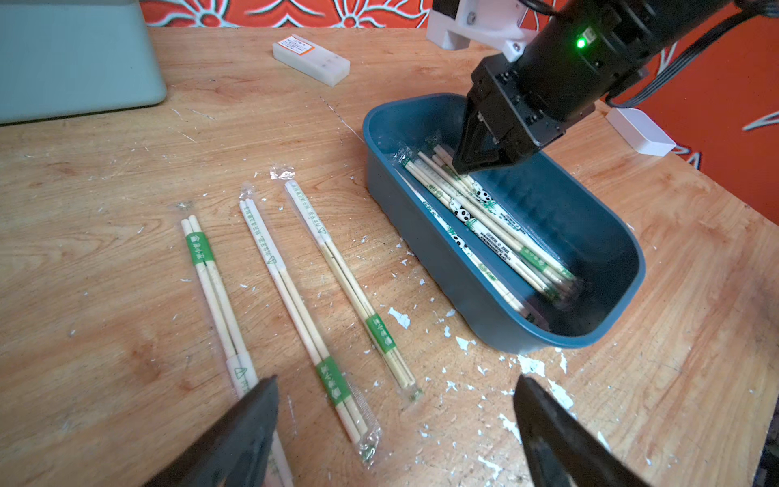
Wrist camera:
How far in front of the end effector tip, along its axis, is the small white block at (296, 51)?
[A] 5.0 cm [B] 37.9 cm [C] 9.8 cm [D] 19.2 cm

B

does the gripper need to shift right to line up with the small white block at (296, 51)
[A] Yes [B] No

B

wrist cam says up or down from the gripper axis for the small white block at (296, 51)?
[A] up [B] down

A

